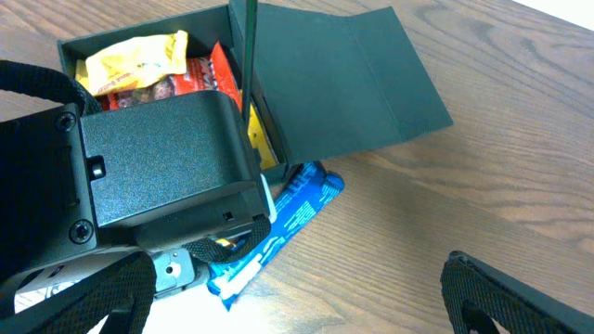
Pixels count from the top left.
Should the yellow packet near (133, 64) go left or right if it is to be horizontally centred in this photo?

right

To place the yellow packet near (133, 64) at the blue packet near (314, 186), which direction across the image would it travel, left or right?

right

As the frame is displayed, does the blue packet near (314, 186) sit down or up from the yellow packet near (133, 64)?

down

